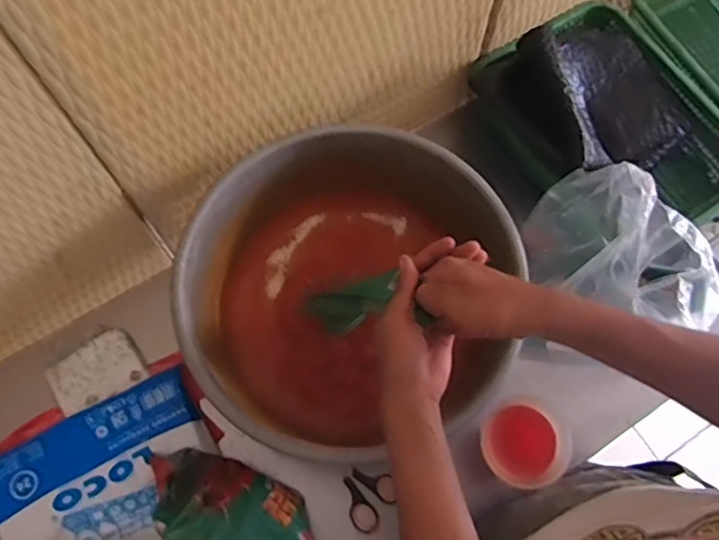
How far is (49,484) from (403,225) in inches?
20.44

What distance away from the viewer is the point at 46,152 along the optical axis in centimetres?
58.6

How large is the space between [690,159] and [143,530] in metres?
0.881

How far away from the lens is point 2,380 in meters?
0.753

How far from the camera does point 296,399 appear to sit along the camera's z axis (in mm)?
711

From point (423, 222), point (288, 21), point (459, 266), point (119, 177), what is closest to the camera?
point (459, 266)

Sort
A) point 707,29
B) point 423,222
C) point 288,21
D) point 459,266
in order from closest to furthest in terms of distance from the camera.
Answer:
point 459,266 < point 288,21 < point 423,222 < point 707,29

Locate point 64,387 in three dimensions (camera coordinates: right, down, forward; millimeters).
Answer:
(-367, 147, 743)

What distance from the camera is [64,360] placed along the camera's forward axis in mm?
751

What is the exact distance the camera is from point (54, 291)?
76.5 cm

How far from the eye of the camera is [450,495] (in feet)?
1.594

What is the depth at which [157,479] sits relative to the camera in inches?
26.77

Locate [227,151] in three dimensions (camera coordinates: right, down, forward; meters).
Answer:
(-0.161, -0.145, 0.730)

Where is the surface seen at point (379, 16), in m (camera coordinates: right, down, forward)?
(0.022, -0.278, 0.656)

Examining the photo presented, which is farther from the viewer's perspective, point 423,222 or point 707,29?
point 707,29

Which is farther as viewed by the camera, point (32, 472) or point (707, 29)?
point (707, 29)

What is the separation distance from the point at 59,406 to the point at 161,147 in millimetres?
346

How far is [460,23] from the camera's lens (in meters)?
0.743

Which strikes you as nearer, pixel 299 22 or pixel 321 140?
pixel 299 22

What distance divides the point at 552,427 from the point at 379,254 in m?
0.290

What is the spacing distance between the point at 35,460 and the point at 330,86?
0.560 meters

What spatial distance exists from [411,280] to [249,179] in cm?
26.6

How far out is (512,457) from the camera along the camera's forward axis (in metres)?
0.640
